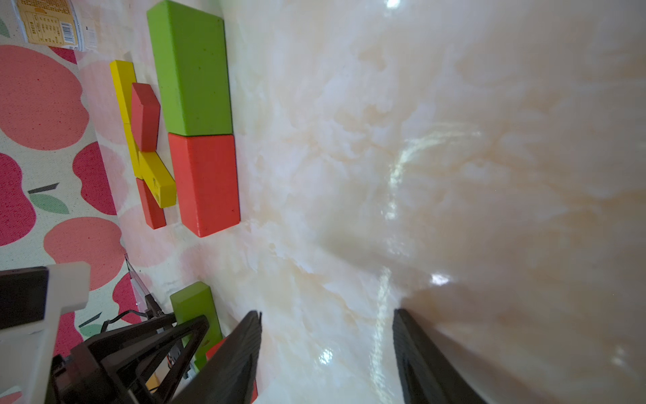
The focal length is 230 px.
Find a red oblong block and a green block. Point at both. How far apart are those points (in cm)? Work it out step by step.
Red oblong block: pixel (158, 222), depth ~ 28.8 cm
Green block: pixel (187, 31), depth ~ 11.6 cm
Difference in the image plane ~ 18.0 cm
Depth difference = 28.8 - 11.6 = 17.2 cm
Straight-line distance = sqrt(difference in the image plane**2 + depth difference**2) = sqrt(18.0**2 + 17.2**2) = 24.9 cm
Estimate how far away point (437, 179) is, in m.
0.079
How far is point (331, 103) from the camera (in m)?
0.098
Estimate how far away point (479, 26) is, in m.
0.063
